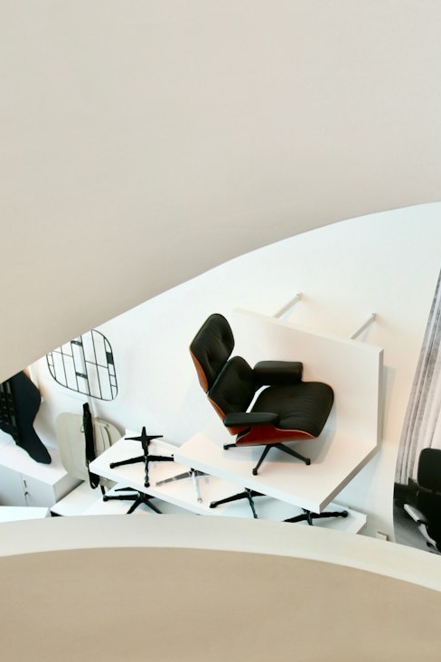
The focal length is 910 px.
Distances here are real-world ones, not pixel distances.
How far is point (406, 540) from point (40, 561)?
4256 millimetres

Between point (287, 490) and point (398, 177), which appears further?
point (287, 490)

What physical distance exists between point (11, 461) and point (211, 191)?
20.7 feet

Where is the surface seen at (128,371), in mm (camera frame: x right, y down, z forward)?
(-821, 376, 8375)

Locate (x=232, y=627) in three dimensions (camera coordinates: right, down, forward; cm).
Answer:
(5, 125, 373)

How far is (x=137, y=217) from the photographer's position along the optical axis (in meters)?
3.44

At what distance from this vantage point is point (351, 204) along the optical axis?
11.7 ft

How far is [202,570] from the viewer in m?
3.63

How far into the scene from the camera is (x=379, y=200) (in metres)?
3.56

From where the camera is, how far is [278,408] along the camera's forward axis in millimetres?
6668

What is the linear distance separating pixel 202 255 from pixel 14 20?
45.0 inches

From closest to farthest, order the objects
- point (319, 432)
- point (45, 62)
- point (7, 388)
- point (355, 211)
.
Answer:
point (45, 62)
point (355, 211)
point (319, 432)
point (7, 388)

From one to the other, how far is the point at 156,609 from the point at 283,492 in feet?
9.88

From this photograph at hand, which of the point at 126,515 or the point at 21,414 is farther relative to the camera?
the point at 21,414

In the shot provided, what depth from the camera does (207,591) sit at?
3.67 m

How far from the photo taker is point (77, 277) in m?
3.47

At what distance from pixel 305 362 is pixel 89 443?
270 centimetres

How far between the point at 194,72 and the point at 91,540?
173 centimetres

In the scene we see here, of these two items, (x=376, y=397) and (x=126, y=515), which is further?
(x=376, y=397)

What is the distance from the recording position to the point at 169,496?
752 cm

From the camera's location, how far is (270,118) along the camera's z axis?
323cm

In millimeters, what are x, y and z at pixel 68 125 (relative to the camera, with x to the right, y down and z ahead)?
(-480, -646, 3121)

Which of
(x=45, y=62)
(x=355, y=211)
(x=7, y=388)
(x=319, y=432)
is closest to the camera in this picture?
(x=45, y=62)
